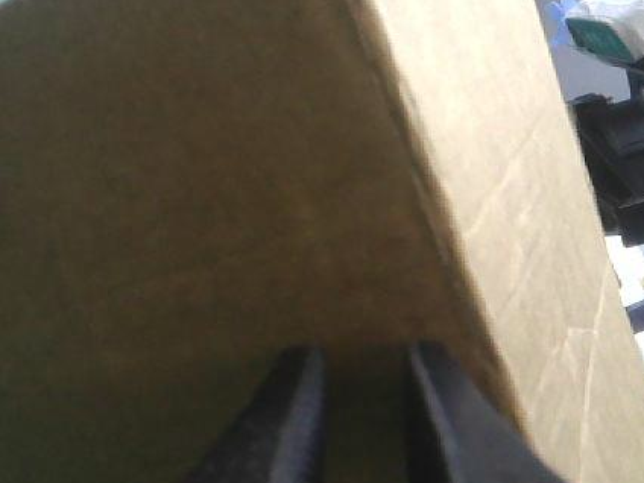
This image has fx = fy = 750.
<question>How much distance separates the camera from the point at x=482, y=239? Give it in centimetres. Roughly is fine. Tell me briefly.</question>
<answer>12 centimeters, roughly.</answer>
<question>Depth of the point at x=142, y=82 from the viewer? Give it in centimetres. Roughly is fine. Tell me briefly.</question>
<answer>It's roughly 11 centimeters from the lens.</answer>
<question>Depth of the point at x=237, y=49 from the viewer? Give it in centimetres. Roughly is fine. Tell me briefly.</question>
<answer>It's about 10 centimeters away.</answer>
<question>Is the point at x=233, y=32 more distant from the camera than 20 centimeters? True or false?</question>
<answer>False.</answer>
